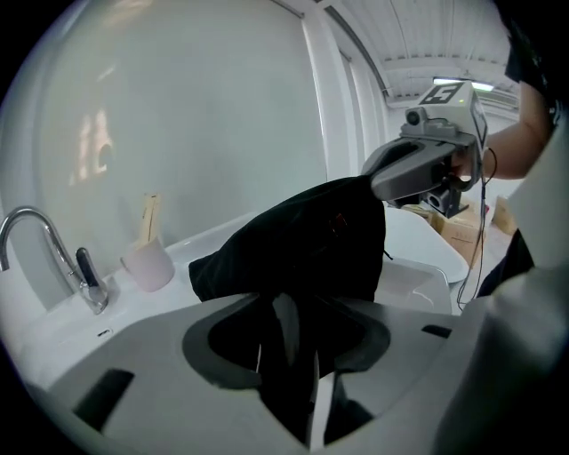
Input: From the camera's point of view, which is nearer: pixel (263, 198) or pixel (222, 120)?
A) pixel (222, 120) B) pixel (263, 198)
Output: A
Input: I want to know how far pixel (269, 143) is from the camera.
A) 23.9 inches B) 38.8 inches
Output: A
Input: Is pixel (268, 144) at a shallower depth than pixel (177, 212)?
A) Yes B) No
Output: B
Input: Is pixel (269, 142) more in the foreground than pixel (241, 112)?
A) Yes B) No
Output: B
